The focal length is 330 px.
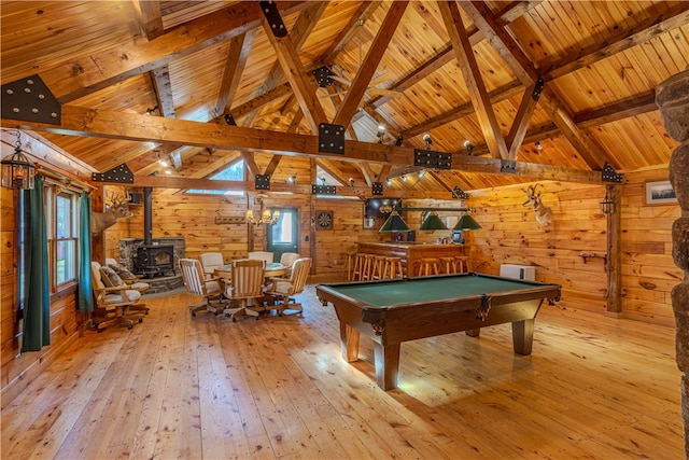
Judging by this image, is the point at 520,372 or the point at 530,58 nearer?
the point at 520,372

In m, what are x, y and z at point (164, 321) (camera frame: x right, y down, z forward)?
(-2.98, 1.51, 5.49)

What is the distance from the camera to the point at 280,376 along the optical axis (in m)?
3.42

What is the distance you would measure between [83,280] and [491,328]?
19.7ft

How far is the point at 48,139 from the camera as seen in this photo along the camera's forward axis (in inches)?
148

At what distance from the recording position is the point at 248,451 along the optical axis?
89.0 inches

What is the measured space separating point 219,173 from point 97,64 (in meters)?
7.17

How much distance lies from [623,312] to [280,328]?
5835 mm

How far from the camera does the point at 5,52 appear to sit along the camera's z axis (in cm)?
225

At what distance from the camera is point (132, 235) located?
8.59 metres

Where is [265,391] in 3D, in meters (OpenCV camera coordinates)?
(-0.74, 1.50, 3.10)

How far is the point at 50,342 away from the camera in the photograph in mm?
3441

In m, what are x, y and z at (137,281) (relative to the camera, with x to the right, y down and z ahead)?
(-3.92, 0.98, 6.29)

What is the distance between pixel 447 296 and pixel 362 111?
18.8 ft

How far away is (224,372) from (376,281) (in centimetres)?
205

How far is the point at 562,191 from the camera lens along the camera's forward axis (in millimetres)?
6672

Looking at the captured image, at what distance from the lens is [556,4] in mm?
4156

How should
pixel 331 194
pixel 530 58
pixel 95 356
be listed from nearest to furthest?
pixel 95 356, pixel 530 58, pixel 331 194

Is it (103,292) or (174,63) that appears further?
(103,292)

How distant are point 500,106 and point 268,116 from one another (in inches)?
233

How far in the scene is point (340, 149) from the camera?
12.0ft

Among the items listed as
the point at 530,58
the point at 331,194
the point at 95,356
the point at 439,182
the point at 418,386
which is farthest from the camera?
the point at 439,182

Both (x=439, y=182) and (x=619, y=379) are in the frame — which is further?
(x=439, y=182)
